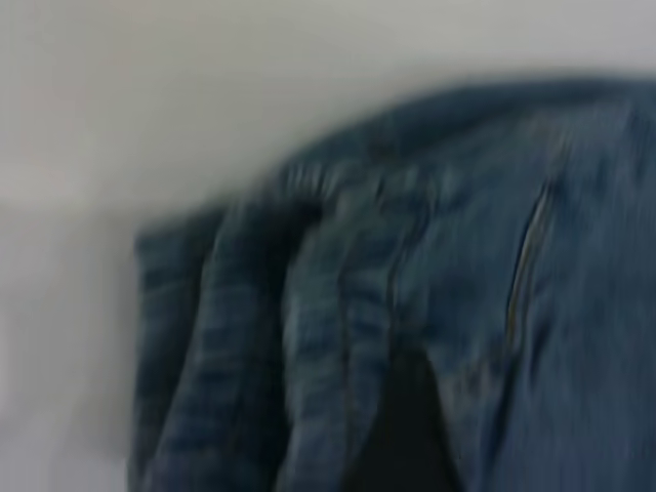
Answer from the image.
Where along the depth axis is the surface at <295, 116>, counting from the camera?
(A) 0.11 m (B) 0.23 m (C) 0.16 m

B

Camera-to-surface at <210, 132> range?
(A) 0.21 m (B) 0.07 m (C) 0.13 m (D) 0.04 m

A

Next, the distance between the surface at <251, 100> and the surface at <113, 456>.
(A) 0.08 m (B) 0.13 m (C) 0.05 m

B

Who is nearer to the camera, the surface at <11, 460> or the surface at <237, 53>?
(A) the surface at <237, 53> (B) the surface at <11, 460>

B

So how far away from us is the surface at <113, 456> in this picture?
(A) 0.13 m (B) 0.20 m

B

